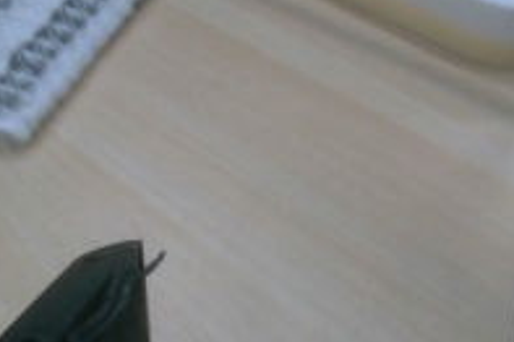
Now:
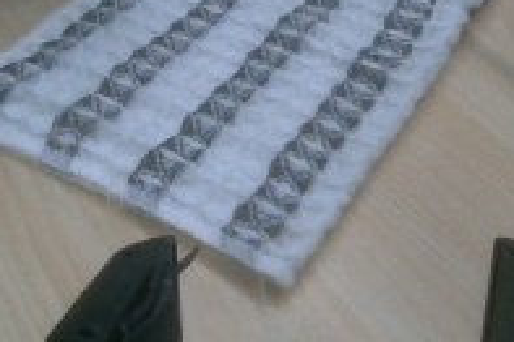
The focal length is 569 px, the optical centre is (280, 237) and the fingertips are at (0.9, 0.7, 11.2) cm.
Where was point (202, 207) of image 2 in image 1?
out of view
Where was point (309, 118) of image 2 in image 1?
[42, 25]
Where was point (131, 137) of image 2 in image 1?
out of view
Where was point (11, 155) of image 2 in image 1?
out of view
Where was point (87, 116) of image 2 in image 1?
out of view
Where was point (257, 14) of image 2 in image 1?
out of view
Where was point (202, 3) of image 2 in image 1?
out of view
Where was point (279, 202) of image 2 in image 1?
[16, 84]
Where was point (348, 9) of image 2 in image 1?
out of view
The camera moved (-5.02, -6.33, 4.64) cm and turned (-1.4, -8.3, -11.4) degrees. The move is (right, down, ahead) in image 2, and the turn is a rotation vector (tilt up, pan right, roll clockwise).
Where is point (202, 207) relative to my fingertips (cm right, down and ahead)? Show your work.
Same point in image 1: out of view, so can't triangulate
Depth by eye: about 16.1 cm
Right of the camera = (x - centre x) * depth / focal length = (202 - 280) * 16.1 / 569 = -2.2 cm
Down from the camera = (y - centre y) * depth / focal length = (207 - 237) * 16.1 / 569 = -0.8 cm
From the fingertips = (right, down, depth) - fingertips = (-2.2, -0.8, 16.1) - (0.9, 0.7, 11.2) = (-3.1, -1.5, 4.9) cm
Between the fingers? no
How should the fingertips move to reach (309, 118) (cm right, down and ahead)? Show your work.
Same point in image 1: (42, 25)
Lens distortion: small
Corrected for the turn = (42, 25) rotated by (1.4, 8.3, 11.4) degrees = (177, -15)
Shift in y = -15 - 118 = -133 px
Pixels from centre = -15 - 237 = -252 px
Depth = (focal length * move down - pixels from centre * move ahead) / shift = (569 * (-6.33) - (-252) * 4.64) / (-133) = (-3601.77 - (-1169.28)) / (-133) = -2432.49 / (-133) = 18.3 cm
Right of the camera = (x - centre x) * depth / focal length = (309 - 280) * 18.3 / 569 = 0.9 cm
Down from the camera = (y - centre y) * depth / focal length = (118 - 237) * 18.3 / 569 = -3.8 cm
From the fingertips = (right, down, depth) - fingertips = (0.9, -3.8, 18.3) - (0.9, 0.7, 11.2) = (0.0, -4.5, 7.1) cm
Between the fingers? no
